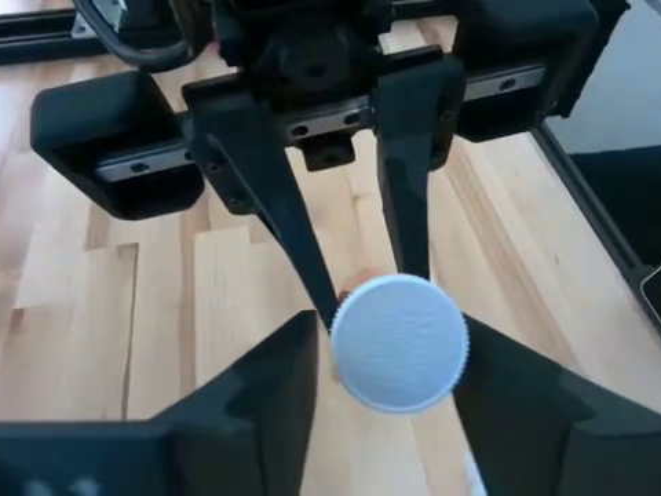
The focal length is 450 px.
Checking: how far is the surface at (142, 414) from the white cap at (400, 342)? Measure in metres.
=> 0.255 metres.
Does the surface at (591, 405) appear closer to the camera than the surface at (142, 414) in this picture?
=> Yep.
Is distance camera to the white cap at (400, 342) smaller than 0.12 metres?
=> Yep.
Where along the depth axis is the surface at (256, 245), counting from the camera? Measure in metres.
=> 0.354 metres.
Does the gap between the lens and the surface at (496, 80) exceed 0.4 metres?
=> Nope.
closer one? the surface at (150, 32) / the surface at (417, 387)
=> The surface at (417, 387).
If I'm looking through this camera, how far away is the surface at (386, 156)? Measure in metres.
=> 0.141 metres.
How far is it from the surface at (256, 245) over to the surface at (496, 80)? Measure in metres.
=> 0.234 metres.
